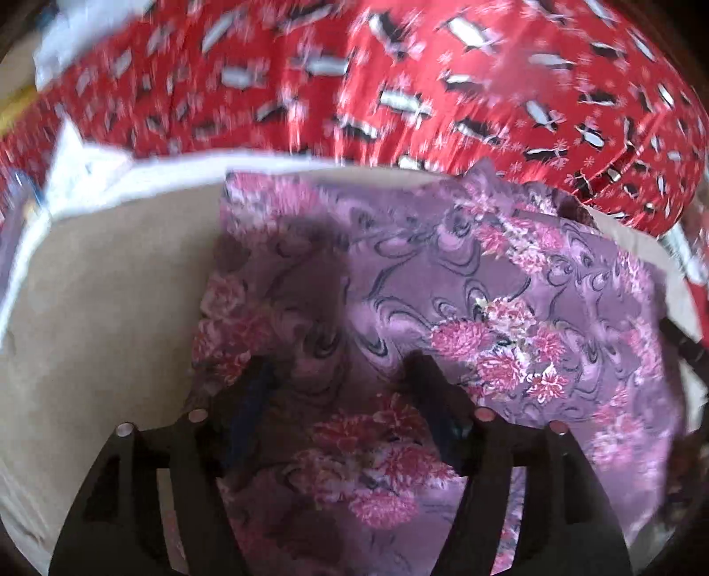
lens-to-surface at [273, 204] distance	12.7 centimeters.
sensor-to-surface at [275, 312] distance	11.2 centimeters.
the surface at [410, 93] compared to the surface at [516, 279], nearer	The surface at [516, 279].
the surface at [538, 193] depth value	16.7 centimeters.
